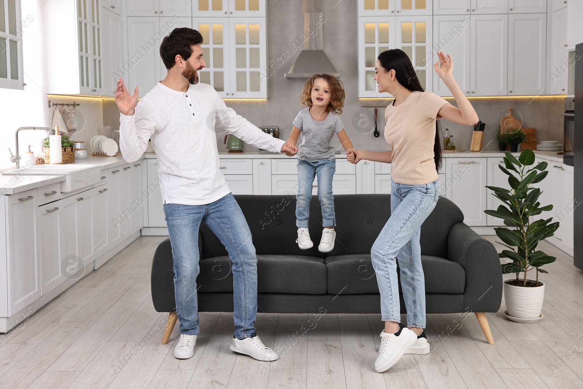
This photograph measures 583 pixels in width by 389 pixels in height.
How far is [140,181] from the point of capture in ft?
19.3

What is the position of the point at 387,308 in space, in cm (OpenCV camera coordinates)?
(46, 54, 263)

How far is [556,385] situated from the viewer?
8.13 feet

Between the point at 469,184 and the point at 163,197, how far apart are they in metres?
3.94

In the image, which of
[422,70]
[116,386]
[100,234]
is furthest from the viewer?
[422,70]

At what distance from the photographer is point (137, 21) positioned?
599 centimetres

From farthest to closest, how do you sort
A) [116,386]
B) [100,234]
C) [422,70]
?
[422,70] > [100,234] > [116,386]

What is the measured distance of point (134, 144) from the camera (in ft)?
8.16

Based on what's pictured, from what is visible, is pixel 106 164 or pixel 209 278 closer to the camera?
pixel 209 278

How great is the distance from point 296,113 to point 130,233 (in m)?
2.29

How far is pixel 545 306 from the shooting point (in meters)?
3.59

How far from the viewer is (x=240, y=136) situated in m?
2.97

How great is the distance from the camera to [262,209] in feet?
11.5

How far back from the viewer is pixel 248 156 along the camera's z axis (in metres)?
5.88

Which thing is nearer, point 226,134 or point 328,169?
point 328,169

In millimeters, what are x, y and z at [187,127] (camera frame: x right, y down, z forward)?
(-504, -325, 2682)

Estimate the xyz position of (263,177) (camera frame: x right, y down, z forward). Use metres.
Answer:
(-0.29, -0.18, 5.89)

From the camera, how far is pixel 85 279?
436 cm

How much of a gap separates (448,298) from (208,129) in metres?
1.53

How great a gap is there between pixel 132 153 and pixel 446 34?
4.39 meters

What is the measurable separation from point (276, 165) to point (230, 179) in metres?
0.52

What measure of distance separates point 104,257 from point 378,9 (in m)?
3.74

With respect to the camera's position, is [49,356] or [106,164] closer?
[49,356]
